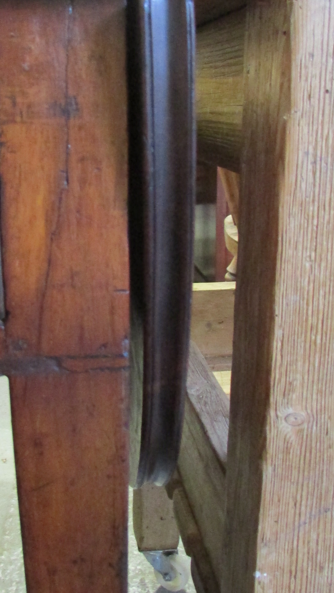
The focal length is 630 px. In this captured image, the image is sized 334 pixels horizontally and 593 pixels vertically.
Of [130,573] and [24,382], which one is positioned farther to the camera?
[130,573]

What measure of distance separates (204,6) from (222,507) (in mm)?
426

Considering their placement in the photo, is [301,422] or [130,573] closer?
[301,422]

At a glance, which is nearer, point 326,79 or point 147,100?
point 147,100

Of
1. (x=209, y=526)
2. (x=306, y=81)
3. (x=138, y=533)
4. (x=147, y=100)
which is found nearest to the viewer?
(x=147, y=100)

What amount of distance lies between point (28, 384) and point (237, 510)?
0.21 meters

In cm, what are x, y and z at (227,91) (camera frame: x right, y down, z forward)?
(5, -18, 54)

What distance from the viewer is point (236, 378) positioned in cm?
48

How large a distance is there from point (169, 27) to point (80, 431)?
220 mm

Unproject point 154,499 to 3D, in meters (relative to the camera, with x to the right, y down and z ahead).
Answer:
(-0.02, 0.33, 1.03)

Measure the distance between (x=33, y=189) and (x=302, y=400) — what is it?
222 mm

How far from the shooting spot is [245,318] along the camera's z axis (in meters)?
0.45

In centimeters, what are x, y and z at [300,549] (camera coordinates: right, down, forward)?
(9, 17, 44)

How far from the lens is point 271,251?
1.31 ft

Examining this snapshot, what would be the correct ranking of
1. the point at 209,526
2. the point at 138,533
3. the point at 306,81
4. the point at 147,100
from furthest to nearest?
the point at 138,533 > the point at 209,526 > the point at 306,81 > the point at 147,100

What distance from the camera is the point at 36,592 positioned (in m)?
0.39

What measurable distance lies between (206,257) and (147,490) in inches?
52.0

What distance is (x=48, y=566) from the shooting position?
0.38 metres

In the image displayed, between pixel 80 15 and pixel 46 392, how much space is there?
0.65 ft

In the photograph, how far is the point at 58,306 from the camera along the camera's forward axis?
334mm

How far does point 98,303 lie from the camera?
334 mm

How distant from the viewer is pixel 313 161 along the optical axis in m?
0.38

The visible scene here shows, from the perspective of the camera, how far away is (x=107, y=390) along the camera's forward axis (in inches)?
13.9
